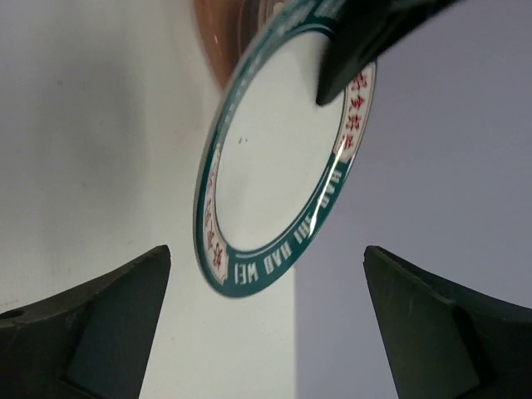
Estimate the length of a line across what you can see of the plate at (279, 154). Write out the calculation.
Real size ≈ 17.9 cm
Edges: (215, 289), (337, 22)
Size in the image = √((337 − 215)² + (289 − 22)²) = 294 px
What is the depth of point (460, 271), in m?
0.652
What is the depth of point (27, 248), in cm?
24.8
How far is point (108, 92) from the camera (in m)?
0.310
